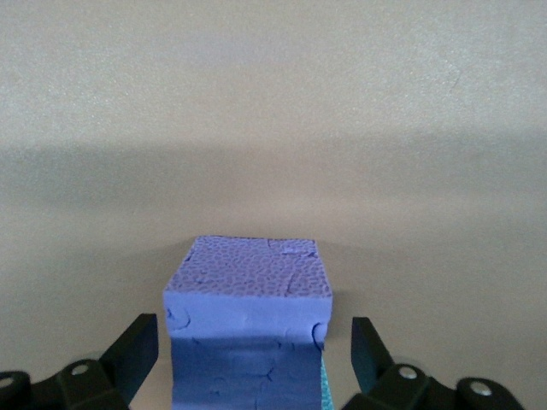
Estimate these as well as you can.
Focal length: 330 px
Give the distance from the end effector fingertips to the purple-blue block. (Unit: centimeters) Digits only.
6
